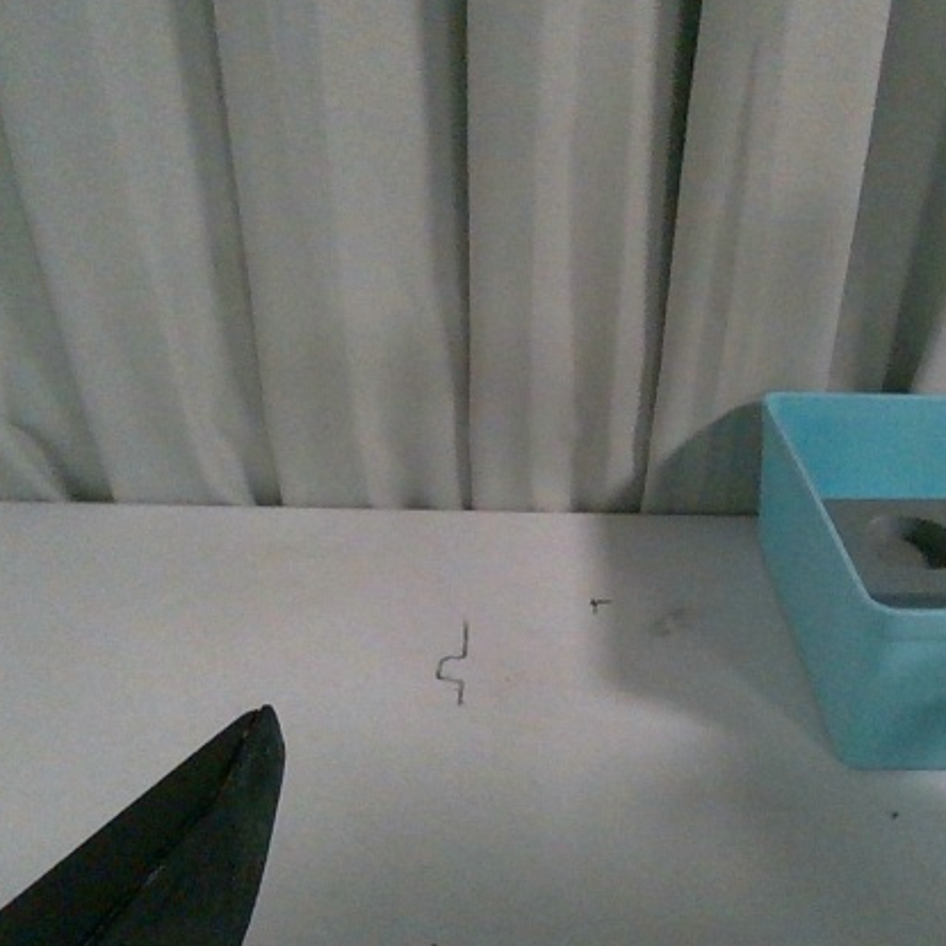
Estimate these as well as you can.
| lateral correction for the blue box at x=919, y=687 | right |
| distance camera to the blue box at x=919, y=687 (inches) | 16.2 |
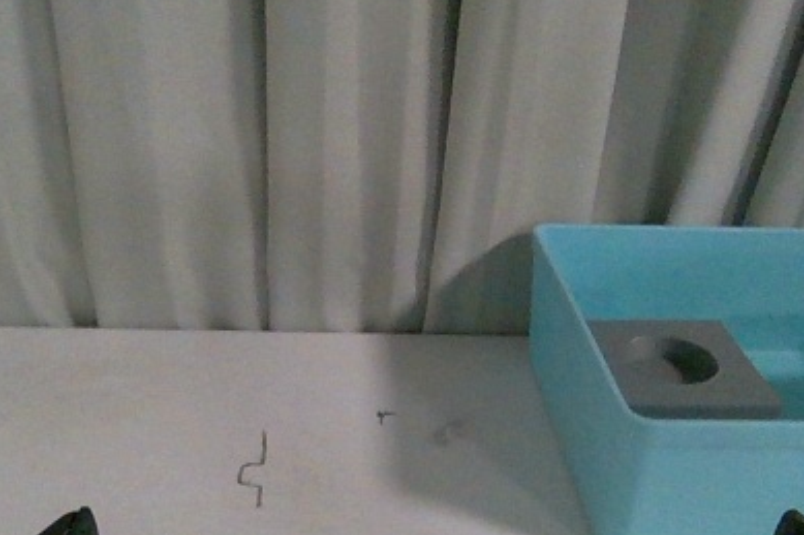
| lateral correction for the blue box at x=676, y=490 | right |
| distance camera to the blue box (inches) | 16.2 |
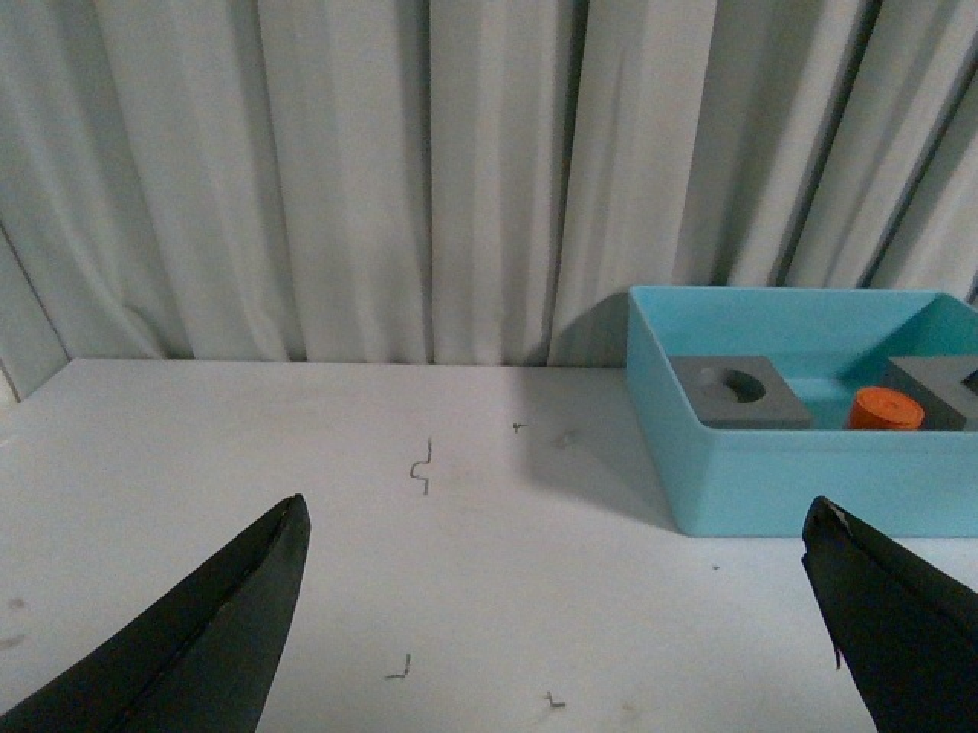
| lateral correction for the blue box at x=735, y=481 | right |
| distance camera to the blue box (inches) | 16.2 |
